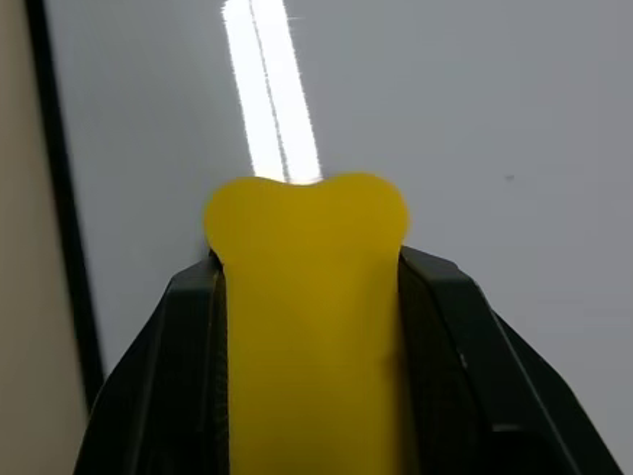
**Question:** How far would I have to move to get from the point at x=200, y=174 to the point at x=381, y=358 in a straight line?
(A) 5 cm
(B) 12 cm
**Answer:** A

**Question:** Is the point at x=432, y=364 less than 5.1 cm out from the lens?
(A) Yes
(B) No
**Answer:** B

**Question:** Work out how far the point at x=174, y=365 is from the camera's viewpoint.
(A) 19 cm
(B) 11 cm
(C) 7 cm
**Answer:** C

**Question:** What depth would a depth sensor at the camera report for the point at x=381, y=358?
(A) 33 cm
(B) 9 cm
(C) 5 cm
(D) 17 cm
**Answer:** B

